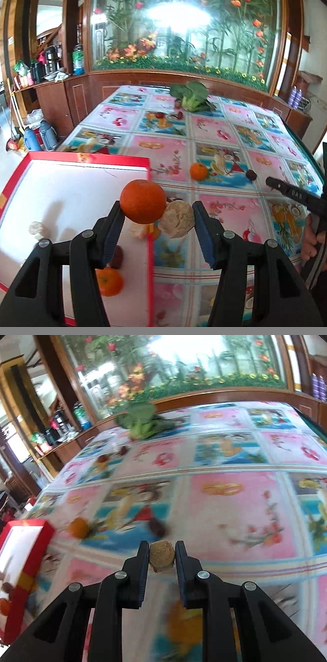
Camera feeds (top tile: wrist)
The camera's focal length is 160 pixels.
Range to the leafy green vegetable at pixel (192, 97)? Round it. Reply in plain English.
Relative to the camera, the leafy green vegetable at pixel (192, 97) sits at a depth of 46 cm.
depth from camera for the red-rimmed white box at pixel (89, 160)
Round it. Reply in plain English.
The red-rimmed white box at pixel (89, 160) is at a depth of 25 cm.
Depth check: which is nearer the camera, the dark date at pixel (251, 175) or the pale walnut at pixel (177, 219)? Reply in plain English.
Comparing how far the dark date at pixel (251, 175) and the pale walnut at pixel (177, 219) are from the camera, the nearer is the pale walnut.
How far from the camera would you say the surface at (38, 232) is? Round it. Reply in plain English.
The estimated depth of the surface at (38, 232) from the camera is 13 cm.
